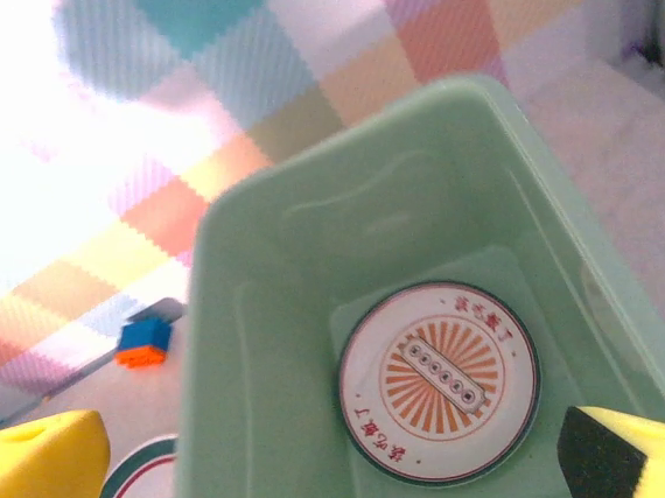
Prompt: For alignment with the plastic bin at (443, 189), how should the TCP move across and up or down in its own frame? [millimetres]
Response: 97 mm to the right / 45 mm down

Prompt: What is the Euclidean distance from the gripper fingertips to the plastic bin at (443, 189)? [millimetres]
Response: 324 mm

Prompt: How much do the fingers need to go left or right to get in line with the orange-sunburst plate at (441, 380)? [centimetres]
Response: 9.7 cm to the right

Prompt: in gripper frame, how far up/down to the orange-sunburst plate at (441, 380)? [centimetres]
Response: 19.5 cm down

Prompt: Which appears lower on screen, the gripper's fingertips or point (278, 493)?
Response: point (278, 493)

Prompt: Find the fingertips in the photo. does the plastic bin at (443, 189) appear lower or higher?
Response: higher

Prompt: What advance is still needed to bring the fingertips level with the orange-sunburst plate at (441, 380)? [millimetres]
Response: 242 mm

